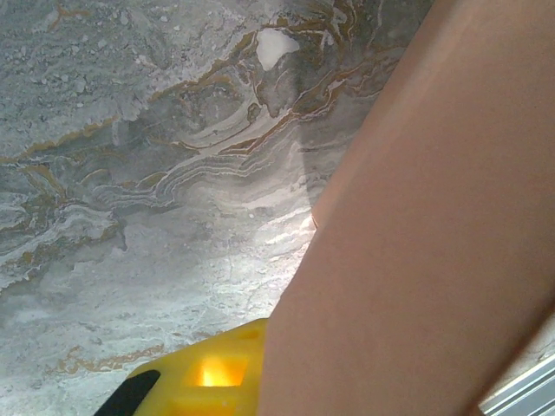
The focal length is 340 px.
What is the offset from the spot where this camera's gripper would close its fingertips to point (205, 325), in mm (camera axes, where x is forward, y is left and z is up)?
(117, 49, -37)

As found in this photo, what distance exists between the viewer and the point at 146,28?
6.35 inches

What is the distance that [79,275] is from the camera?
19.0cm

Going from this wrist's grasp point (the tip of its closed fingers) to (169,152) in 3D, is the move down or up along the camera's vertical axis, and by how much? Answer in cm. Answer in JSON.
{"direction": "up", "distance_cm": 6.5}

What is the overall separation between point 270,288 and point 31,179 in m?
0.142

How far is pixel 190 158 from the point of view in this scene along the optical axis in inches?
7.12

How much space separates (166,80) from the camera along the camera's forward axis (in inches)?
6.64

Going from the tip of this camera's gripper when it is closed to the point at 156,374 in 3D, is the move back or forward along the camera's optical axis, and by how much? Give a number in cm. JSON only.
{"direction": "back", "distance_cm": 3.1}

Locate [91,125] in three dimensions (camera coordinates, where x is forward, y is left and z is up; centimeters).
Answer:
(17.0, 9.6, 4.2)

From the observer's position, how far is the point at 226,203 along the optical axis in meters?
0.190

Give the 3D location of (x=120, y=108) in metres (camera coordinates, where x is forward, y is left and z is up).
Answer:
(0.170, 0.081, 0.050)

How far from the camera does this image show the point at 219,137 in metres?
0.180

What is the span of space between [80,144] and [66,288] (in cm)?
8.3

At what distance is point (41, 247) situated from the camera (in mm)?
183

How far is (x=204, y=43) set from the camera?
167 mm

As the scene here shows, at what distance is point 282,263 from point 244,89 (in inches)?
3.96

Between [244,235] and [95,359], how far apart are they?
120mm

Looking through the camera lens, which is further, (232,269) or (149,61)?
(232,269)

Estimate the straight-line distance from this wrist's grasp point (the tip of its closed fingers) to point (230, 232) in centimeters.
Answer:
10.9

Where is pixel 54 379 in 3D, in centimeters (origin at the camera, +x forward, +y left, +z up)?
(20.6, 13.9, -10.5)

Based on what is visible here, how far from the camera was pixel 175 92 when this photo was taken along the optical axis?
0.171 m

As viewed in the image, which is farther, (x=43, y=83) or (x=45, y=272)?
(x=45, y=272)

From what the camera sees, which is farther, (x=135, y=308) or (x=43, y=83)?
(x=135, y=308)

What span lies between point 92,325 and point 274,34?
0.633 feet

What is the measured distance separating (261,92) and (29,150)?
0.121m
